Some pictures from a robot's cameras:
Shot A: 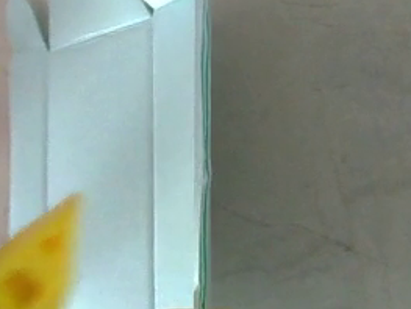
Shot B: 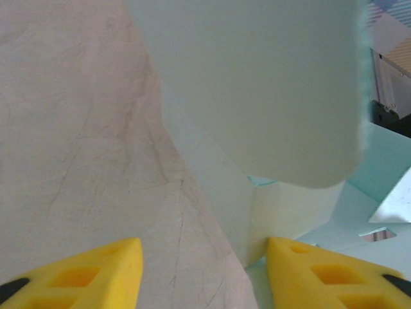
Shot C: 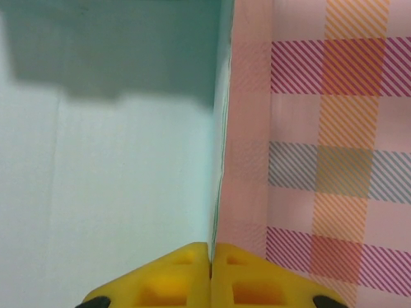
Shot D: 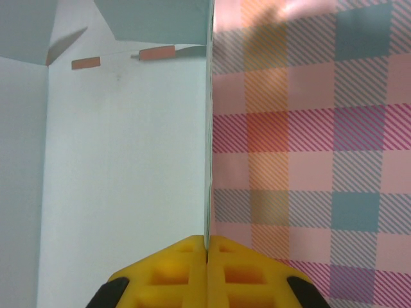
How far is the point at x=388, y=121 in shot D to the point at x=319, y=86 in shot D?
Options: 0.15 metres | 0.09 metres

0.15 metres

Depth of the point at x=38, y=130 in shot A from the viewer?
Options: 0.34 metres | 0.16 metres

0.34 metres

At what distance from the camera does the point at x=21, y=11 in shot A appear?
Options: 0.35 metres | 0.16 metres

0.35 metres

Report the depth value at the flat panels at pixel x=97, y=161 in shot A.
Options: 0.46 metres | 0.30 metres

0.30 metres

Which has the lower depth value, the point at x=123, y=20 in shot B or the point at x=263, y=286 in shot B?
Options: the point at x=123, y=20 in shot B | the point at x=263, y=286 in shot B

the point at x=263, y=286 in shot B

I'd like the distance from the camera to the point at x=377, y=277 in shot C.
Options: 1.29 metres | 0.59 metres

0.59 metres

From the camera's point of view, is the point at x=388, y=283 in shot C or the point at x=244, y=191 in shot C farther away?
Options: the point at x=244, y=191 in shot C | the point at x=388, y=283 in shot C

the point at x=388, y=283 in shot C

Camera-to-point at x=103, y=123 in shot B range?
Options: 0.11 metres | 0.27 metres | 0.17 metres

0.27 metres

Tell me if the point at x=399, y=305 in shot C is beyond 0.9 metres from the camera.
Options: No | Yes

No

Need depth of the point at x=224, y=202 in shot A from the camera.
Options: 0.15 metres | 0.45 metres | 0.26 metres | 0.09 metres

0.26 metres

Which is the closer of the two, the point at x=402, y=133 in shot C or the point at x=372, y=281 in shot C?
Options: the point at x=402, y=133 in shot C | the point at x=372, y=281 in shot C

the point at x=402, y=133 in shot C

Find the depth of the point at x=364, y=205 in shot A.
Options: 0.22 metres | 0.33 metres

0.22 metres

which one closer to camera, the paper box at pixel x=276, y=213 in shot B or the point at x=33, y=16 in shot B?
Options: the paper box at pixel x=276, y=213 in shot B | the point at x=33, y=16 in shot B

the paper box at pixel x=276, y=213 in shot B

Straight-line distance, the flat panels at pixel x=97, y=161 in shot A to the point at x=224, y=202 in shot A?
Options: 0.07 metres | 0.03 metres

0.07 metres

